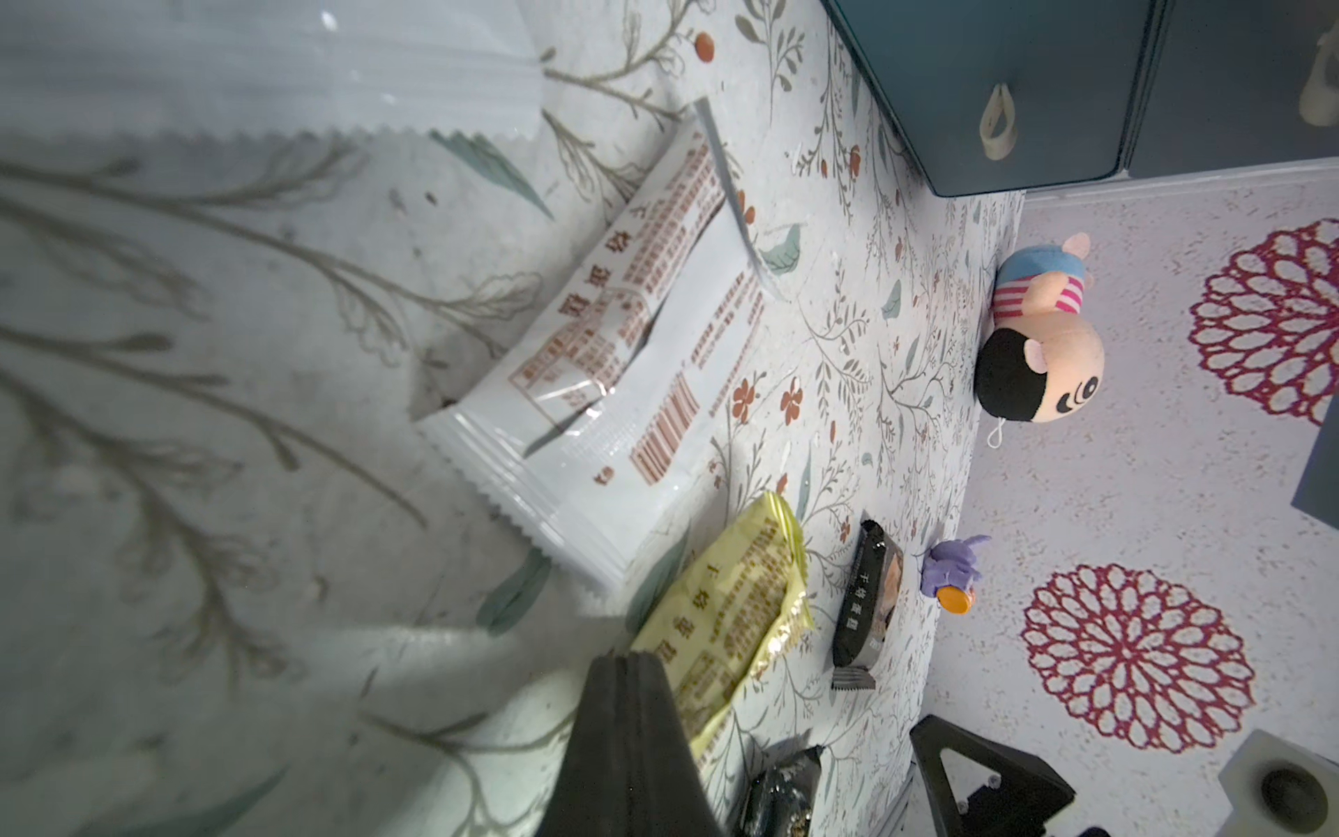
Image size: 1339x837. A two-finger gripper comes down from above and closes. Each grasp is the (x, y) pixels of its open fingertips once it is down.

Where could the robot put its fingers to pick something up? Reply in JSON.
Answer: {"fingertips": [[532, 221], [672, 510]]}

